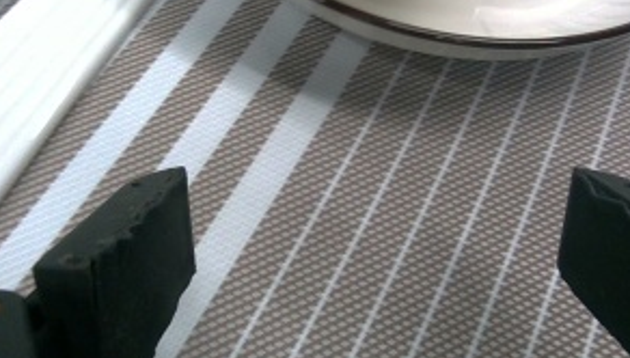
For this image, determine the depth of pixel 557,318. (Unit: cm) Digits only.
11.8
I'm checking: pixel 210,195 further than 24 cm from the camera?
no
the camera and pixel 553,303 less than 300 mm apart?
yes
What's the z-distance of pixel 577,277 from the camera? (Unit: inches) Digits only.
3.4
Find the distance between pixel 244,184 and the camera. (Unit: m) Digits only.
0.132
